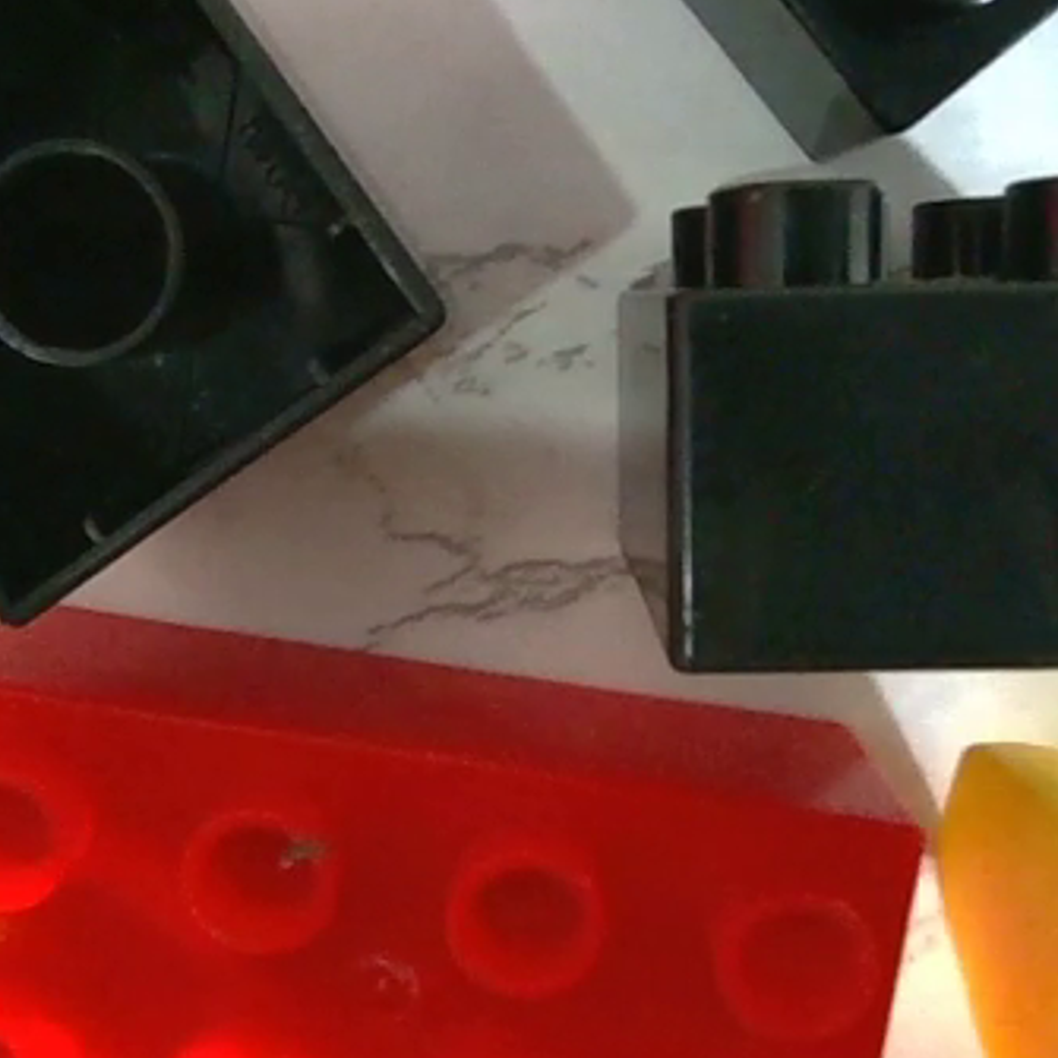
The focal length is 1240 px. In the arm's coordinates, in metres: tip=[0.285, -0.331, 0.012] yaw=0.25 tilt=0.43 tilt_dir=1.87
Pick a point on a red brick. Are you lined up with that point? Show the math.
Red brick: at (408, 977)
Going straight down, the gripper lands at: (447, 803)
Error right in the picture ≈ -0.002 m
Error up in the picture ≈ -0.004 m
Picture right, in the arm's axes = (cos(yaw), sin(yaw)) = (cos(0.25), sin(0.25)) = (0.969, 0.247)
Picture up, in the arm's axes = (-sin(yaw), cos(yaw)) = (-0.247, 0.969)
Move = error right * picture right + error up * picture up = -0.002 * (0.969, 0.247) + (-0.004) * (-0.247, 0.969) = (-0.001, -0.004) m
Target = tip + move = (0.285, -0.331) + (-0.001, -0.004) = (0.284, -0.335) m
Distance to move = sqrt((-0.001)^2 + (-0.004)^2) = 0.004 m
Lined up (within 0.02 m)? 0.004 < 0.02, so yes
